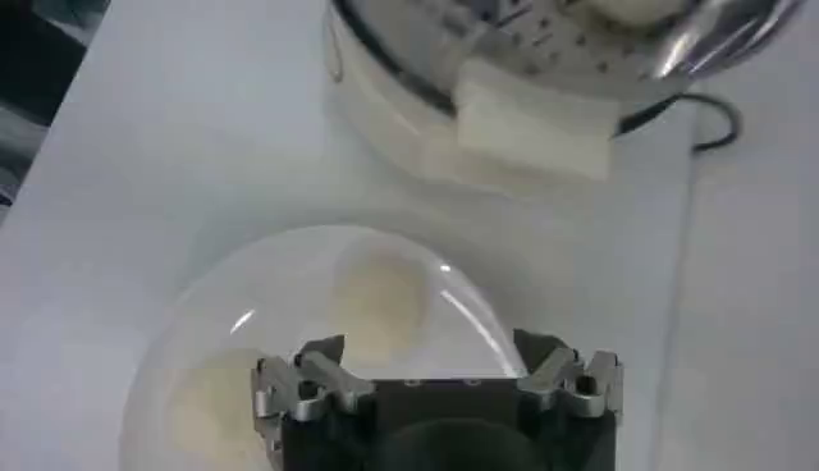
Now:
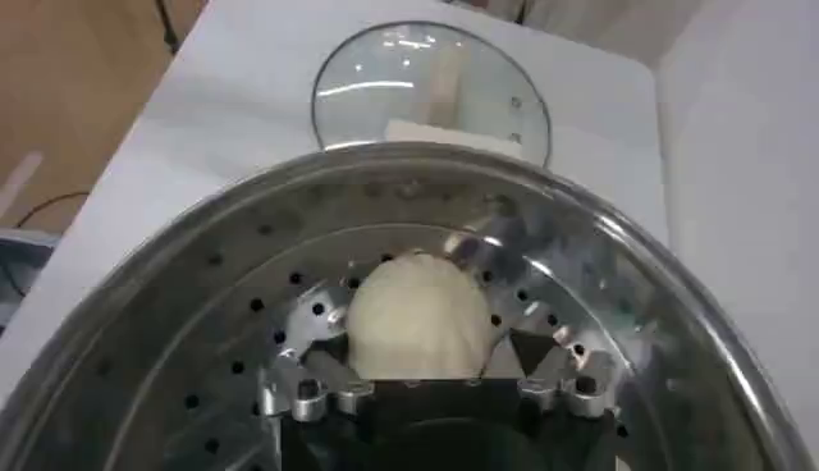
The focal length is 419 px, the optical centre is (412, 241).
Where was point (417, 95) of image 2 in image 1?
out of view
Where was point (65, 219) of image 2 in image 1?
out of view
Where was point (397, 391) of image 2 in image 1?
on the gripper
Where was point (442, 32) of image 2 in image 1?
out of view
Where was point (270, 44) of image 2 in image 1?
out of view
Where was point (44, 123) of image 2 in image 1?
out of view
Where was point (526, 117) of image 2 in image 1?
out of view
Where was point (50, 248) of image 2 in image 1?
out of view
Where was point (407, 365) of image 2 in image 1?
out of view
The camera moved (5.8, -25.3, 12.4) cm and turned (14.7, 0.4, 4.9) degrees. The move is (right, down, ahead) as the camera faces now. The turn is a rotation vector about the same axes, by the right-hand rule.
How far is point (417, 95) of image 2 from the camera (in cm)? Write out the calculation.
In image 1: out of view, so can't triangulate
Depth ≈ 50.9 cm
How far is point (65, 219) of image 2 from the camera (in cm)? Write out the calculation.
In image 1: out of view, so can't triangulate
Depth ≈ 109.1 cm
